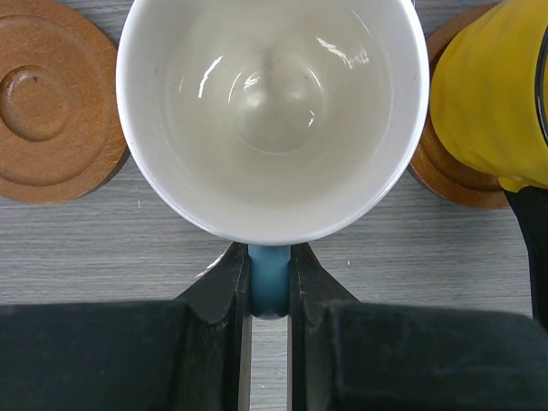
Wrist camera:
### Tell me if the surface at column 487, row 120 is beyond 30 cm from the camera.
No.

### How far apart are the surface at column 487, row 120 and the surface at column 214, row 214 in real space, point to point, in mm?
110 mm.

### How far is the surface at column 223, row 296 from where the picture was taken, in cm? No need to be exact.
8 cm.

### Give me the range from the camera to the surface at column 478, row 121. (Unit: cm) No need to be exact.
14 cm.

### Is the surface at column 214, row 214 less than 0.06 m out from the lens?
No.

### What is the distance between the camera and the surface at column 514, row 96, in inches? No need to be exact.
5 in.

